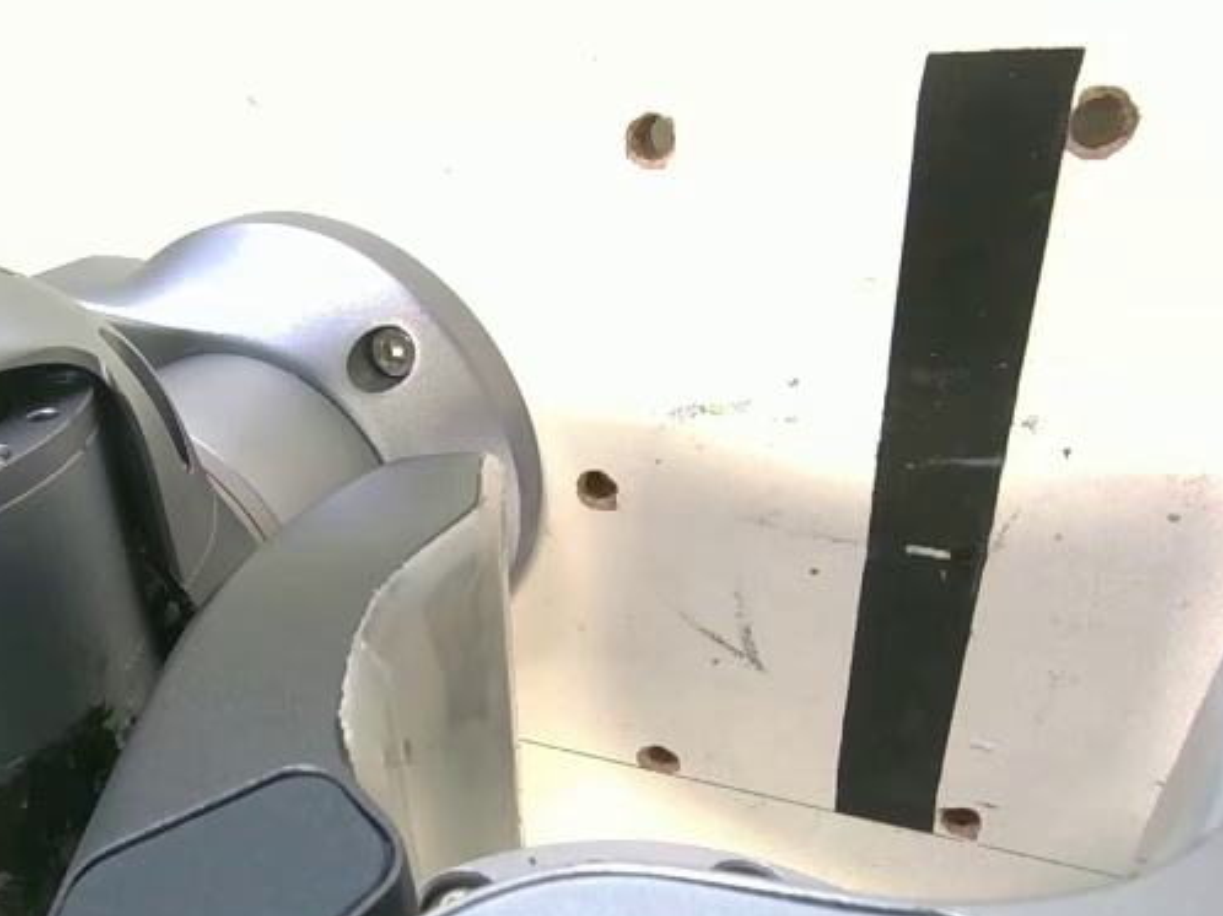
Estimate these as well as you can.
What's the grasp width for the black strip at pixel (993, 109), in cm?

A grasp on the black strip at pixel (993, 109) requires a jaw opening of about 1.9 cm.

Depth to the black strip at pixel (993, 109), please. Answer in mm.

Seen from the camera, the black strip at pixel (993, 109) lies at a depth of 137 mm.

